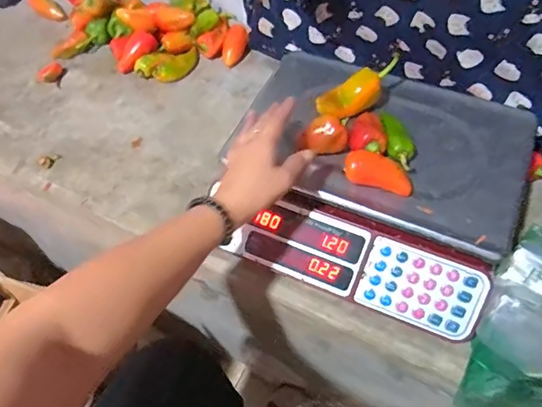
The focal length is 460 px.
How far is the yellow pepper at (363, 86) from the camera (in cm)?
57.9
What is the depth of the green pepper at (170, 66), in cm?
81.2
